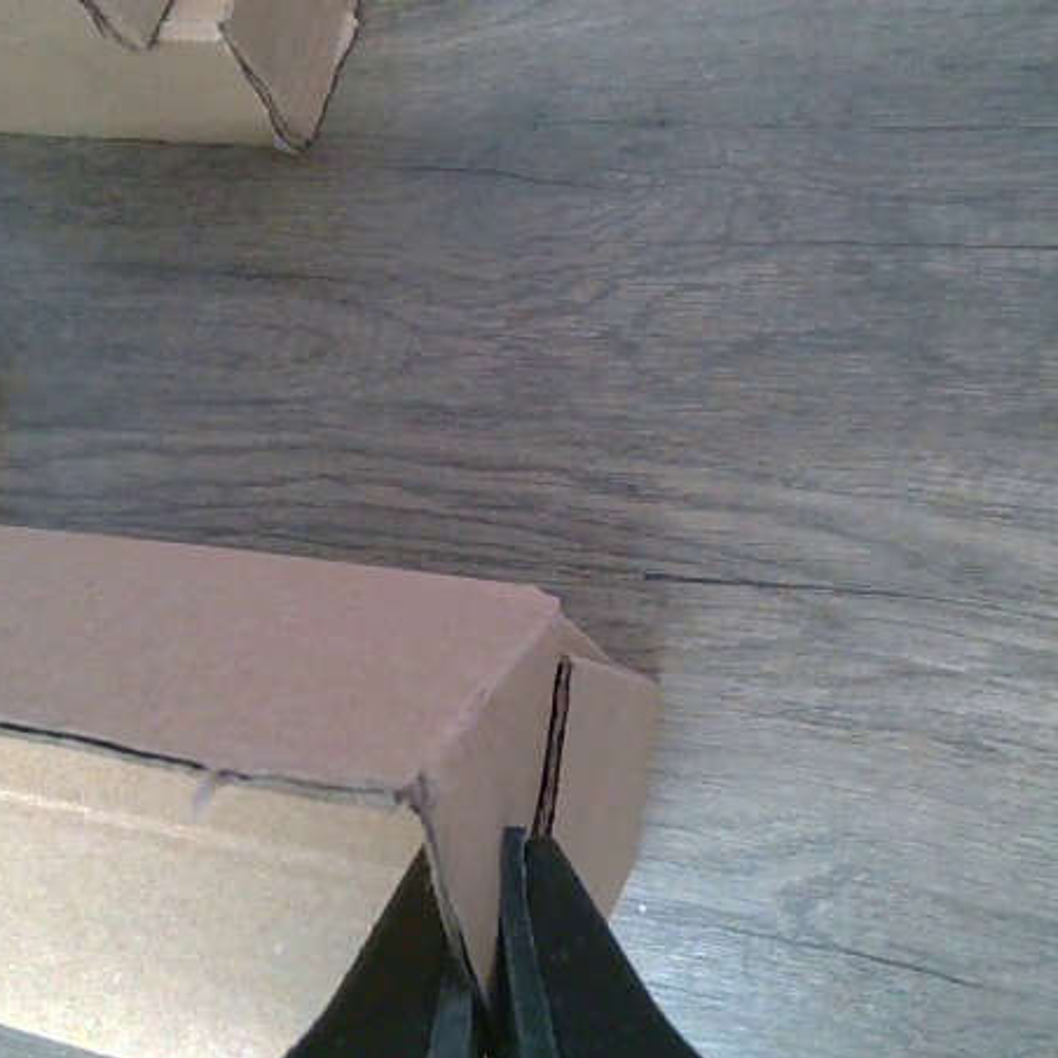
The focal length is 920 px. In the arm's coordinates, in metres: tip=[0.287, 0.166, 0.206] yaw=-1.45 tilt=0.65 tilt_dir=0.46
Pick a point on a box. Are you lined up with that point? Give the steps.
Box: pixel (235, 71)
Going straight down, the gripper lands at: (488, 891)
Gap right in the image: about -0.123 m
Gap up in the image: about 0.230 m
Image right, in the arm's axes = (cos(yaw), sin(yaw)) = (cos(-1.45), sin(-1.45)) = (0.121, -0.993)
Image up, in the arm's axes = (-sin(yaw), cos(yaw)) = (0.993, 0.121)
Move = gap right * image right + gap up * image up = -0.123 * (0.121, -0.993) + 0.230 * (0.993, 0.121) = (0.214, 0.150) m
New position = tip + move = (0.287, 0.166) + (0.214, 0.150) = (0.501, 0.316) m
Length of the move = sqrt(0.214^2 + 0.150^2) = 0.261 m
Lined up (within 0.02 m)? 0.261 >= 0.02, so no
